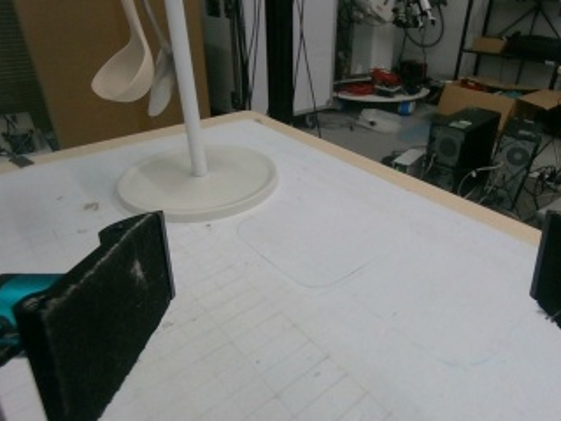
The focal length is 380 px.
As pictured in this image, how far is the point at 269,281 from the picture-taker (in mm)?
355

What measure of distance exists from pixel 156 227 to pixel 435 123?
5.650 feet

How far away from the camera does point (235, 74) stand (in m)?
2.154

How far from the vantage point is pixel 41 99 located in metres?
2.293

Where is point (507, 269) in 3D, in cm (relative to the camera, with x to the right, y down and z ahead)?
(22.4, 5.8, 35.8)

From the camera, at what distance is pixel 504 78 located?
2806 millimetres

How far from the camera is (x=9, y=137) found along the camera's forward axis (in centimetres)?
202.2

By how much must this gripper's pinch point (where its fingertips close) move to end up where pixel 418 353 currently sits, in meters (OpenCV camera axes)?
(0.086, 0.102, 0.169)

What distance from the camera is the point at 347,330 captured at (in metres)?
0.303

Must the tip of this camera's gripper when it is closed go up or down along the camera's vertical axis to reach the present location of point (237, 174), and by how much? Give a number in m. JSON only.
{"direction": "up", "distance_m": 0.055}

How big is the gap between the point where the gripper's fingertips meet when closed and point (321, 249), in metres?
0.286

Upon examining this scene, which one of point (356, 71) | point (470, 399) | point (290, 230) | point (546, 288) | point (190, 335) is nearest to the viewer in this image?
point (546, 288)

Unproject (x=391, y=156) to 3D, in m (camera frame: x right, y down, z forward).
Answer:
(0.647, -0.310, 2.165)

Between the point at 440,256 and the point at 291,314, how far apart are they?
0.559ft

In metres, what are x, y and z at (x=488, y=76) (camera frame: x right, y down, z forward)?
(1.660, -1.074, 2.904)

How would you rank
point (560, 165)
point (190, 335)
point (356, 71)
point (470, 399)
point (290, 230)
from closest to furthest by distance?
point (470, 399) < point (190, 335) < point (290, 230) < point (560, 165) < point (356, 71)

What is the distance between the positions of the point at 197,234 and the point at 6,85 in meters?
2.376

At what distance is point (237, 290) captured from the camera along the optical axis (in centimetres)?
34.7

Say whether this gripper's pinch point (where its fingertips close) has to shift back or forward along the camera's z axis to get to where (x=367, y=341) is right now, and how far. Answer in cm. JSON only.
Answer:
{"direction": "forward", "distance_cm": 18.2}

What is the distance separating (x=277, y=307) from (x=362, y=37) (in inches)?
118.38

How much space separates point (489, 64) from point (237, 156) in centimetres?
306.1

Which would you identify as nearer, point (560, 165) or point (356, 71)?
point (560, 165)

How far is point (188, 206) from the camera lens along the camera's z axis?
457 mm

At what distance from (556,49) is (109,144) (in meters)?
2.797

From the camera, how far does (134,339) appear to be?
0.253ft

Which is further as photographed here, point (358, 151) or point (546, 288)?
point (358, 151)

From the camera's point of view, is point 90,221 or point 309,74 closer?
point 90,221
